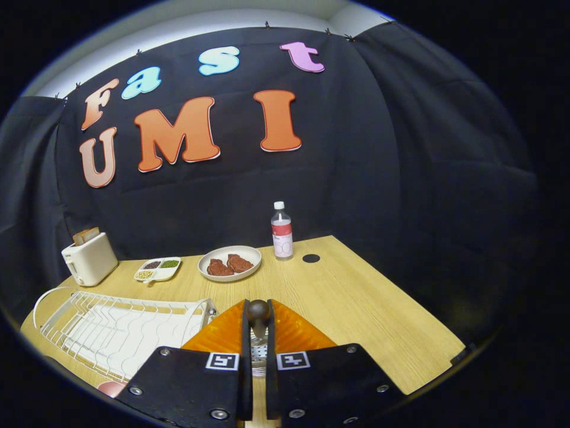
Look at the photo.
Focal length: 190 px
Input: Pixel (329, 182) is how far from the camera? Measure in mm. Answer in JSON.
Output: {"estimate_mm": 742}
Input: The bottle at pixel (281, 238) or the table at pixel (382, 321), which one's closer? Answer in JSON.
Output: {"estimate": "table"}
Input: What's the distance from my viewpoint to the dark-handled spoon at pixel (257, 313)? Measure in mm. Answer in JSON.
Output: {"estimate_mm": 105}
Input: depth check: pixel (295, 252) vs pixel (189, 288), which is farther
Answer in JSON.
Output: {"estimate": "pixel (295, 252)"}
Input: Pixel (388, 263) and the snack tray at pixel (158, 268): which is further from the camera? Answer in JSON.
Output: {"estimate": "pixel (388, 263)"}
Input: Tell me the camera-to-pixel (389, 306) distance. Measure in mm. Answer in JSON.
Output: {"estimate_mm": 300}
